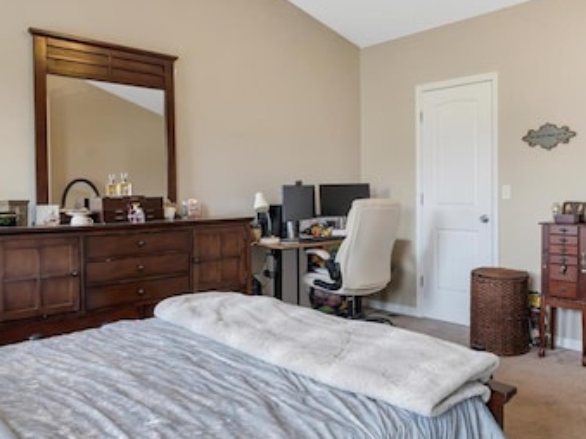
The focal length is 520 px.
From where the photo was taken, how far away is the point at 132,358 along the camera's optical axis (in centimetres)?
187

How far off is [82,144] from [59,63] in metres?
0.54

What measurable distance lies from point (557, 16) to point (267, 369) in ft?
11.2

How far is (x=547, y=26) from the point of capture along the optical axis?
366 cm

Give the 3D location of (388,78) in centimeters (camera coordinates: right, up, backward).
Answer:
(94, 139, -501)

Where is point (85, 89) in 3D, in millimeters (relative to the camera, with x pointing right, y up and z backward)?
(-1381, 902, -3836)

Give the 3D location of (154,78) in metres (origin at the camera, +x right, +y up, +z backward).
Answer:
(-1.00, 1.06, -4.08)

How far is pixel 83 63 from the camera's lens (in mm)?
3789

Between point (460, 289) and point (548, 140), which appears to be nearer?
point (548, 140)

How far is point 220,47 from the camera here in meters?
4.40

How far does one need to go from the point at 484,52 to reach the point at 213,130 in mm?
2342

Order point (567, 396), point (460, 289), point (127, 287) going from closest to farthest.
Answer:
1. point (567, 396)
2. point (127, 287)
3. point (460, 289)

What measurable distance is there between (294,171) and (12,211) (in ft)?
7.34

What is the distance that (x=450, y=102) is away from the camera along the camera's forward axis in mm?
4446

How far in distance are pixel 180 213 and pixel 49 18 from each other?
155cm

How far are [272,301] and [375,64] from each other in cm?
350

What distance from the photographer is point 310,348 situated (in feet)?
5.59

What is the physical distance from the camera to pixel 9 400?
1.58 m

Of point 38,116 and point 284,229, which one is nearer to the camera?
point 38,116

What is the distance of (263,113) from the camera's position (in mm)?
4667

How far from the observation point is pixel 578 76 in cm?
350

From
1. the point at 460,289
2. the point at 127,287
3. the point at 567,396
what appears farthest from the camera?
the point at 460,289
